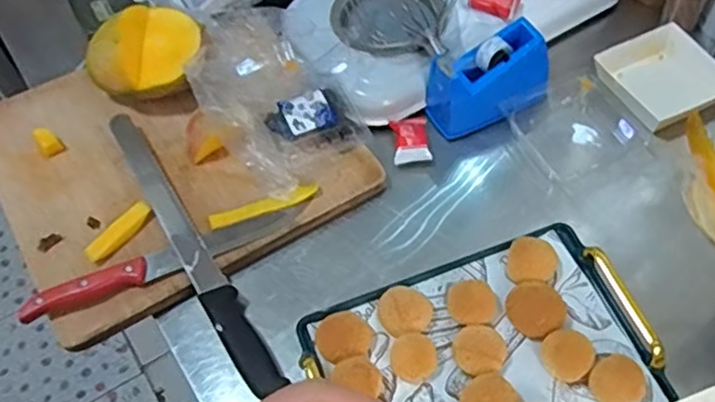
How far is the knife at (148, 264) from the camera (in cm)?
63.2
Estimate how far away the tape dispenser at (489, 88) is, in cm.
73.7
